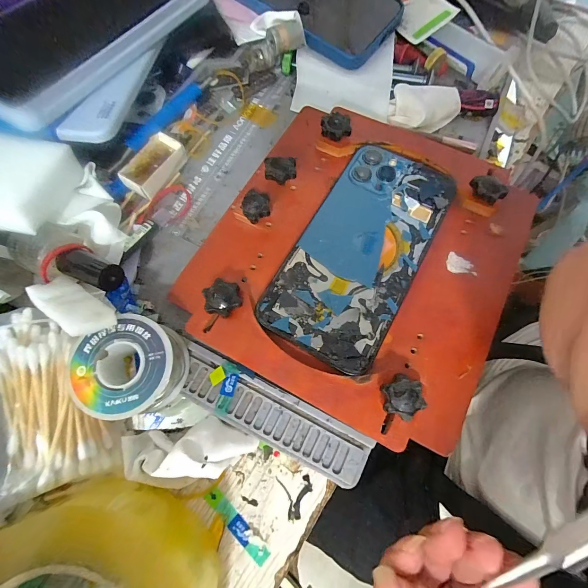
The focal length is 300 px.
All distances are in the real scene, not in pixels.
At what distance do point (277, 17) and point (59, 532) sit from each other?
35.8 centimetres

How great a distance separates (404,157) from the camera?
225 millimetres

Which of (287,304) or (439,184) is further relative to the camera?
(439,184)

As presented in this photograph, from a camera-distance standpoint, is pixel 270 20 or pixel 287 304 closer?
pixel 287 304

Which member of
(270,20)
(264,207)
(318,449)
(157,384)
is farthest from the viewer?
(270,20)

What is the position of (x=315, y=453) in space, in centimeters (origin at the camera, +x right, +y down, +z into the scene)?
(1.3, 9.4, 17.9)

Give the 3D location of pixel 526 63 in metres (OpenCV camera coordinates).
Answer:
(0.229, -0.227, 0.296)

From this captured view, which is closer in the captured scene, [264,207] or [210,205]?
[264,207]

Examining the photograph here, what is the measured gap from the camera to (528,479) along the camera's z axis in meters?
0.249

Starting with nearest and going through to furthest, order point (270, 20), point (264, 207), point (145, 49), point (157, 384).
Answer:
point (157, 384)
point (264, 207)
point (145, 49)
point (270, 20)

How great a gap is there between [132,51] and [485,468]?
0.455 meters

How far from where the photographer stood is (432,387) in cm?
17.8

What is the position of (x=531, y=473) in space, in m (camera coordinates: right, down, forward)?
(0.197, 0.149, 0.249)

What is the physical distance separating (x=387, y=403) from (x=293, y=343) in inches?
2.40

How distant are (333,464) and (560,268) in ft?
0.500

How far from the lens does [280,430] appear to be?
18.2 cm

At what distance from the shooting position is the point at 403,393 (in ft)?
0.525

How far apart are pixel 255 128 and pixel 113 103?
105mm

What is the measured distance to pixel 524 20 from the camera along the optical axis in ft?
0.923

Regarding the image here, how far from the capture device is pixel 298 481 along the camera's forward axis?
178mm

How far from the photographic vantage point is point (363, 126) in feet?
0.776

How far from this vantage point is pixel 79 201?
0.690ft

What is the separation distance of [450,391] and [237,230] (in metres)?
0.171
